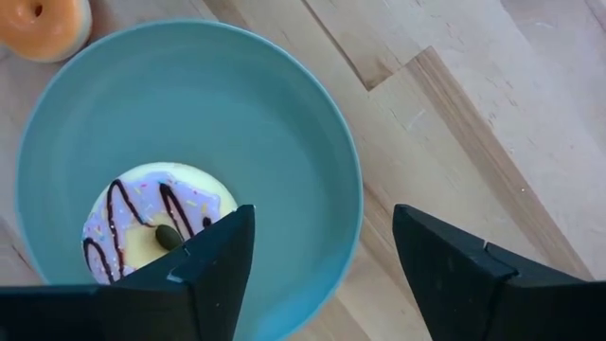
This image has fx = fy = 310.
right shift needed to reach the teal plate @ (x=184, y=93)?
No.
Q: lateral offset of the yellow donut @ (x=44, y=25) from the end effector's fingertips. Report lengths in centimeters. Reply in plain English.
Taken left-right from the claw, the yellow donut @ (x=44, y=25) is located 14.3 centimeters to the left.
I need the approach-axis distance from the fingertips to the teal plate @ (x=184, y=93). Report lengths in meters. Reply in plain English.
The approach depth from the fingertips to the teal plate @ (x=184, y=93) is about 0.084 meters.
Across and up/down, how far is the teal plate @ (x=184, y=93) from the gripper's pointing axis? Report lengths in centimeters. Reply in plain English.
Aligning the claw with the teal plate @ (x=184, y=93) in the gripper frame takes 7.8 centimeters to the left and 3.5 centimeters up.
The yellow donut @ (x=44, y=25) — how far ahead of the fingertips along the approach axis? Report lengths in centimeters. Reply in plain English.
In the gripper's forward direction, the gap from the tips to the yellow donut @ (x=44, y=25) measures 7.8 centimeters.
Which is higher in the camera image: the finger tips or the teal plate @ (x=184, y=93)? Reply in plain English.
In the camera image, the teal plate @ (x=184, y=93) appears higher than the finger tips.
